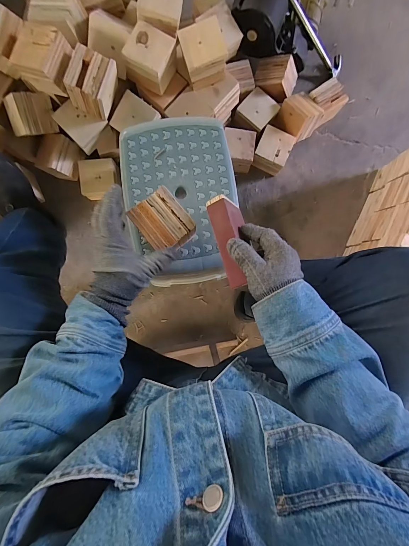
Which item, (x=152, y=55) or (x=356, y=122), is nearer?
(x=152, y=55)

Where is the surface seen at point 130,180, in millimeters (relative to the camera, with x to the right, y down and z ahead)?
(-146, -183, 533)

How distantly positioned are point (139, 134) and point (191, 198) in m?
0.166

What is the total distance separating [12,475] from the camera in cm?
24.2

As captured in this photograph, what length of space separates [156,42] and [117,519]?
80.6 centimetres

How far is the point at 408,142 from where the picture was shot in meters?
0.861

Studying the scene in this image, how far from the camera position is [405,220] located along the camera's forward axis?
2.112 ft

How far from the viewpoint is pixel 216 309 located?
82.9cm

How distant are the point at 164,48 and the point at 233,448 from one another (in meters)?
0.769

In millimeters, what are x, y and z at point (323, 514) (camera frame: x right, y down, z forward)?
(79, 160, 179)

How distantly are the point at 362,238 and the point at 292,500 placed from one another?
75.7 cm

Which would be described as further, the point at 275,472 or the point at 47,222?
the point at 47,222

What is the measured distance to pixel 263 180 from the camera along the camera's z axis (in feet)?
2.801

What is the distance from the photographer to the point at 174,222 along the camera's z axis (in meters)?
0.438

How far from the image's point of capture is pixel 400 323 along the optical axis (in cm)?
34.9

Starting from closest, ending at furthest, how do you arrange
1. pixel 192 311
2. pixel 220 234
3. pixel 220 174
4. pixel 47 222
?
pixel 220 234
pixel 220 174
pixel 47 222
pixel 192 311

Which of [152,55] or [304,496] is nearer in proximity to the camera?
[304,496]

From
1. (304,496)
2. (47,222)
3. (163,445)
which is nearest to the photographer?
(304,496)

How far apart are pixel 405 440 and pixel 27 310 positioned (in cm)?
49.0

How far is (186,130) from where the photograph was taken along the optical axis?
0.540 meters

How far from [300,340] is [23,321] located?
0.371 meters

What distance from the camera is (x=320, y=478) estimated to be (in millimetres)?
194

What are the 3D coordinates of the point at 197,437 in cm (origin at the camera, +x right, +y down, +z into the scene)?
(-0.6, 14.2, 23.3)
